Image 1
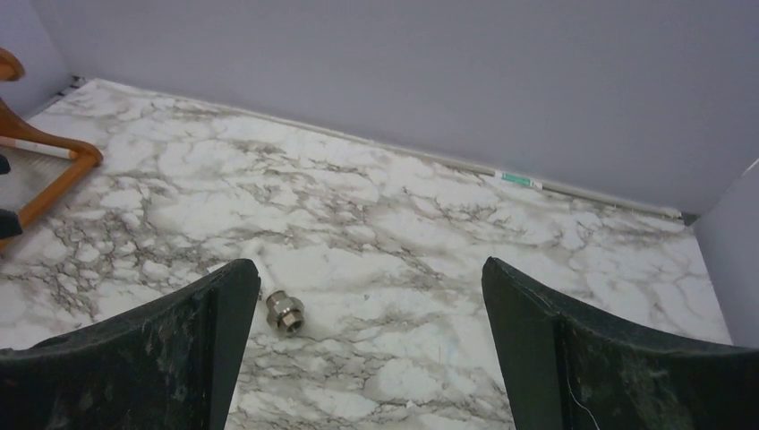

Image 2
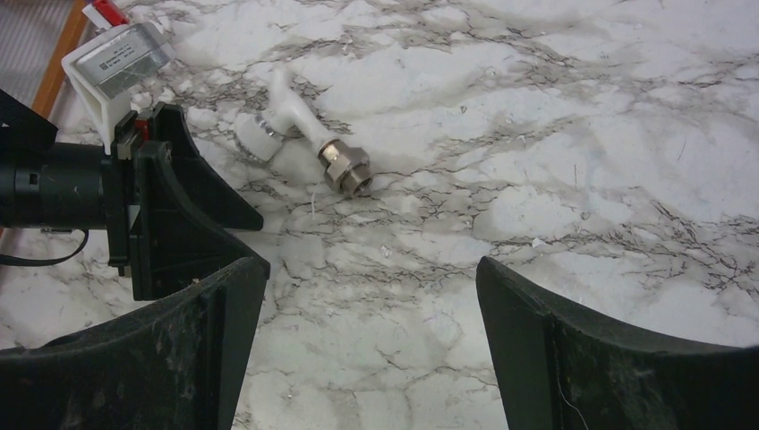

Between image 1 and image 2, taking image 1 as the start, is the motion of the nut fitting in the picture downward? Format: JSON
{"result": "no"}

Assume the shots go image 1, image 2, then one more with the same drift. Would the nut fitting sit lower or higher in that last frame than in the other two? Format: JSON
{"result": "higher"}

